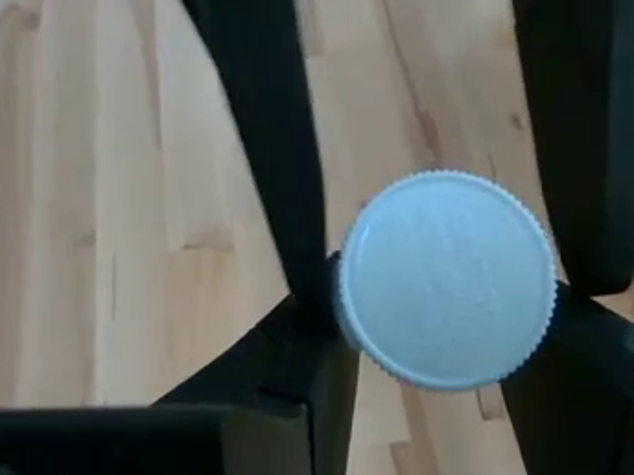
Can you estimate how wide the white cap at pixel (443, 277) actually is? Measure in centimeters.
2.5 centimeters

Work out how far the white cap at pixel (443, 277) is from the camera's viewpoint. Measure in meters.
0.069 meters

